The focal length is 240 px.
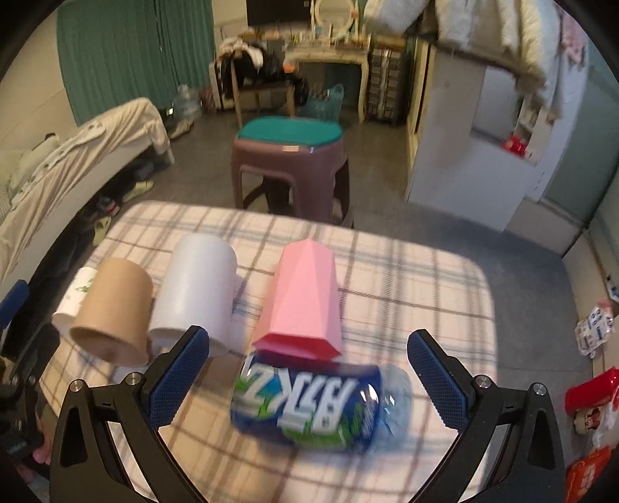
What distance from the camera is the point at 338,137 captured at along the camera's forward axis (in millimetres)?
577

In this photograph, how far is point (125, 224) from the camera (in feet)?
1.051

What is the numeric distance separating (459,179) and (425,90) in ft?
2.516

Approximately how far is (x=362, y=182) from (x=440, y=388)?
4.214 ft

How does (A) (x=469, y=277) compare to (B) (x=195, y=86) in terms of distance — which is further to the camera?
(B) (x=195, y=86)

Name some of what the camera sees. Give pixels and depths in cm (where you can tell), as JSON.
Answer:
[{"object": "printed cup", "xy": [76, 296]}, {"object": "brown cup", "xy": [114, 312], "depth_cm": 15.0}]

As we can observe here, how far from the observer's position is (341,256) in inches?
10.43

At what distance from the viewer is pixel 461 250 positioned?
92.9 centimetres

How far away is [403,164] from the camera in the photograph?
1.376 m

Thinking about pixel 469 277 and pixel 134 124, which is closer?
pixel 469 277

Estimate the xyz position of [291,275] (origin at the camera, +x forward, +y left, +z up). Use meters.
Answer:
(0.187, 0.014, -0.012)

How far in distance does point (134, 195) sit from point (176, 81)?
249.8 cm

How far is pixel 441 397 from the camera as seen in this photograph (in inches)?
2.71

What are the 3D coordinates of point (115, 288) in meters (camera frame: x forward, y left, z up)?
(0.163, 0.177, -0.026)

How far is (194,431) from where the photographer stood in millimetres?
151

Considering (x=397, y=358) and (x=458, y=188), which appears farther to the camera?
(x=458, y=188)

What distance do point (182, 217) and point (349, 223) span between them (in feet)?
2.271

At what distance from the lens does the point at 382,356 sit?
0.640ft
